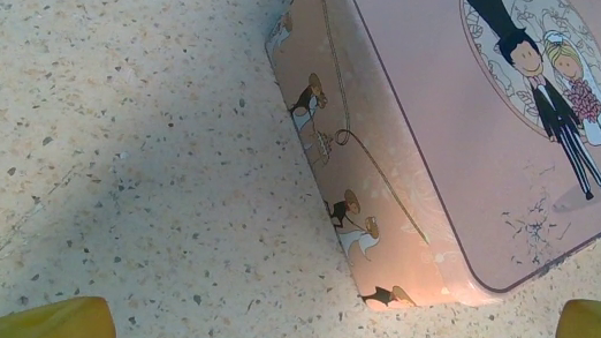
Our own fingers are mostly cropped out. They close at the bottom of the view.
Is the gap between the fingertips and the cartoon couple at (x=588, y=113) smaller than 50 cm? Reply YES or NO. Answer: YES
